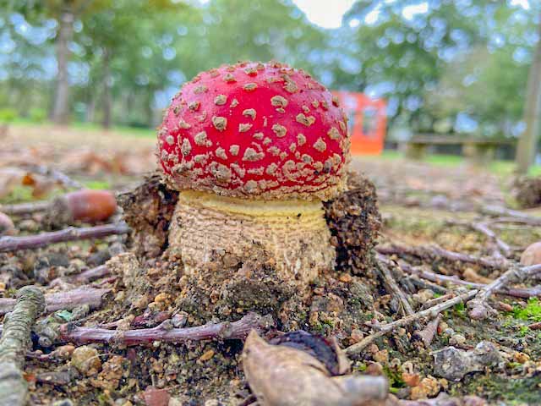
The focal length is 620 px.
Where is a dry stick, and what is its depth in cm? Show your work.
Location: (166, 331)
Opposite edges: (58, 338), (273, 325)
Apparent span = sqrt((273 - 58)**2 + (338 - 325)**2) = 215 px
Actual span ~ 6.2 cm
Depth = focal length * actual span / apparent span = 620 * 6.2 / 215 = 17.9 cm
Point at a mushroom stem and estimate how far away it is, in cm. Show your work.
Location: (250, 234)
Opposite edges: (171, 226), (333, 248)
Apparent span = sqrt((333 - 171)**2 + (248 - 226)**2) = 163 px
Actual span ~ 5.4 cm
Depth = focal length * actual span / apparent span = 620 * 5.4 / 163 = 20.5 cm
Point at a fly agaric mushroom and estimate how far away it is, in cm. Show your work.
Location: (254, 167)
Opposite edges: (249, 63), (280, 276)
Apparent span = sqrt((280 - 249)**2 + (276 - 63)**2) = 215 px
Actual span ~ 6.8 cm
Depth = focal length * actual span / apparent span = 620 * 6.8 / 215 = 19.6 cm
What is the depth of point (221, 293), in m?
0.189
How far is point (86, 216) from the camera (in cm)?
28.2
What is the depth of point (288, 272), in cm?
20.5
